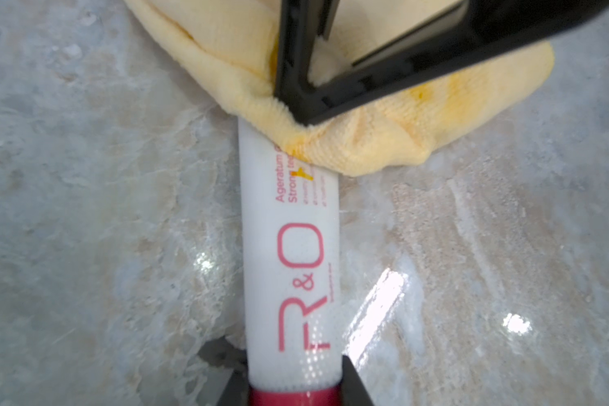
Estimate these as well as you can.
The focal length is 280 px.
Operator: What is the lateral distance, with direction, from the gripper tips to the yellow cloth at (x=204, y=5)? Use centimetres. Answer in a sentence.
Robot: To be in line with the yellow cloth at (x=204, y=5), the fingertips should slide 3.2 centimetres to the left.
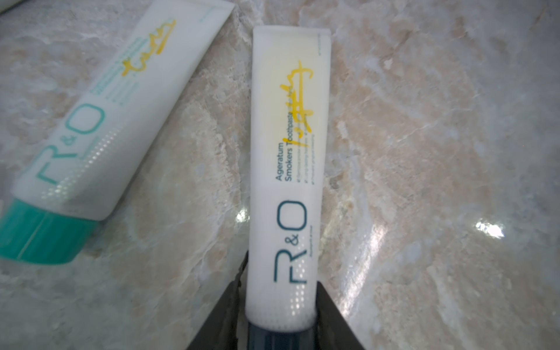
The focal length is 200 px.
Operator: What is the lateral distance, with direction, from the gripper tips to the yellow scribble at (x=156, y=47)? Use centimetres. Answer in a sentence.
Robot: To be in line with the yellow scribble at (x=156, y=47), the fingertips should slide 6.2 centimetres to the left.
